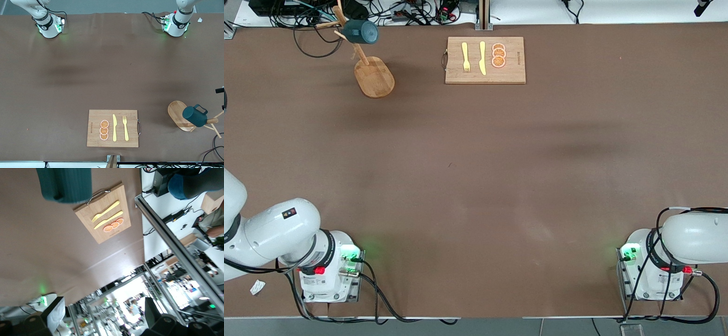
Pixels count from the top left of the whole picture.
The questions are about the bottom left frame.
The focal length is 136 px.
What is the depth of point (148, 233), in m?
1.104
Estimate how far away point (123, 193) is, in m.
0.606
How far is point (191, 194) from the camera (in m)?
0.620
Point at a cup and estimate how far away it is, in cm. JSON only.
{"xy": [64, 183], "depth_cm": 21.2}
